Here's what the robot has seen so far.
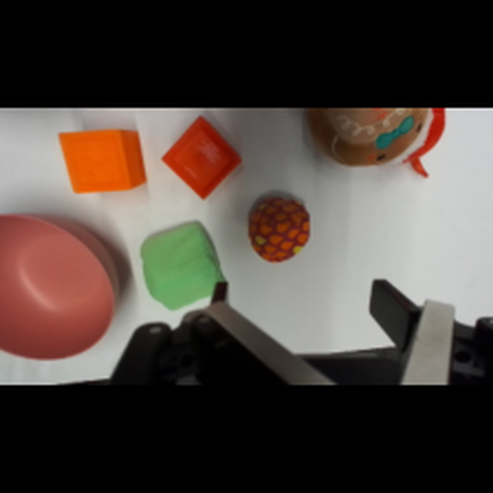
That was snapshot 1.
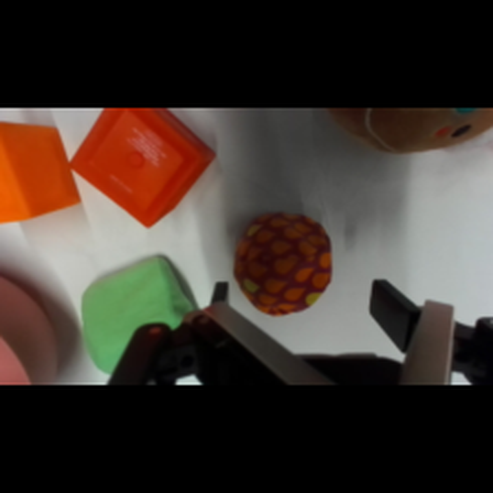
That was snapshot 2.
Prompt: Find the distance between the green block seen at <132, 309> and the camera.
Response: 19.6 centimeters

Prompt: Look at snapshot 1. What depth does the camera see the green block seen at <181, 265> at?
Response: 30.1 centimeters

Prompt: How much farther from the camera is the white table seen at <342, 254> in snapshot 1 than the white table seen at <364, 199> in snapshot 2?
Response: 14.6 centimeters

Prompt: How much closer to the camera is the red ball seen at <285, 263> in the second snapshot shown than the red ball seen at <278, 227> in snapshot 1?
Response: 11.1 centimeters

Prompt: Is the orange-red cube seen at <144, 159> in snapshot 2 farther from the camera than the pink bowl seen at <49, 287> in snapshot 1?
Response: no

